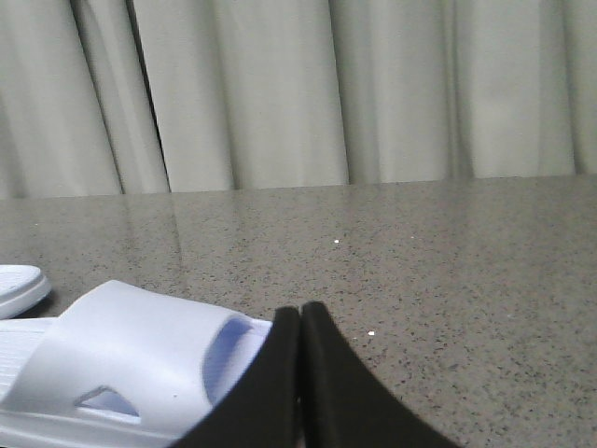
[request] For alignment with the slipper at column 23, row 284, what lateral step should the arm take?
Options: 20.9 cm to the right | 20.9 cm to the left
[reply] 20.9 cm to the left
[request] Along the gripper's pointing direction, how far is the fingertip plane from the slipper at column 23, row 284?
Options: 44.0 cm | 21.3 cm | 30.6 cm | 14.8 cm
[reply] 21.3 cm
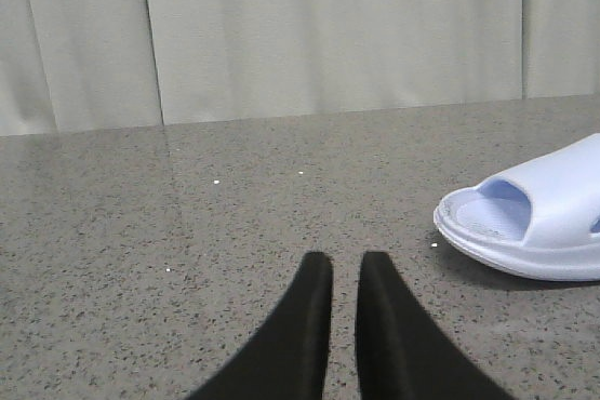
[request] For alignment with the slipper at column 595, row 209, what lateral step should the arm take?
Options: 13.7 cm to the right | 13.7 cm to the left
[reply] 13.7 cm to the right
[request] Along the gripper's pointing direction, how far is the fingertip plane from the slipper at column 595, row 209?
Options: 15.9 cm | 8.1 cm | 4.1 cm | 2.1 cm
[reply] 15.9 cm
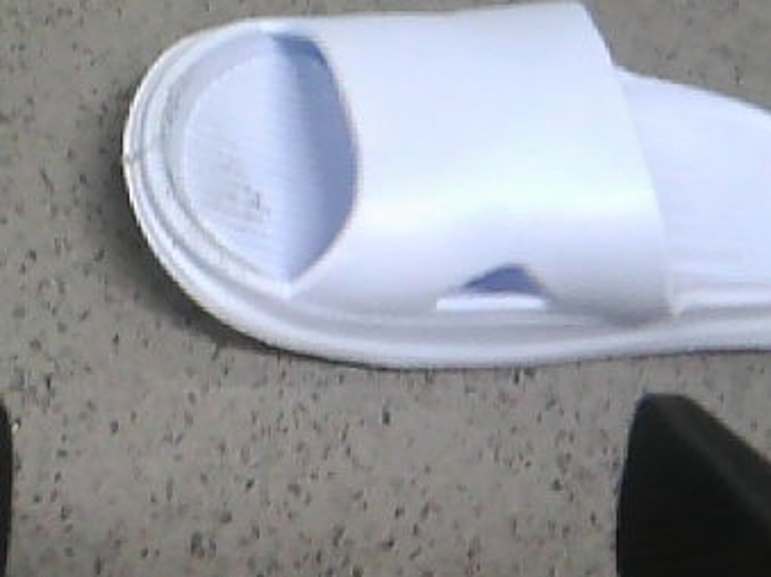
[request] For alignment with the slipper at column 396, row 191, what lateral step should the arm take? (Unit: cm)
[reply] 1.8 cm to the right
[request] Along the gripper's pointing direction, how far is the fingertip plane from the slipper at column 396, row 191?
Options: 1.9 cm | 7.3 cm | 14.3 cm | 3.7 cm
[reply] 14.3 cm
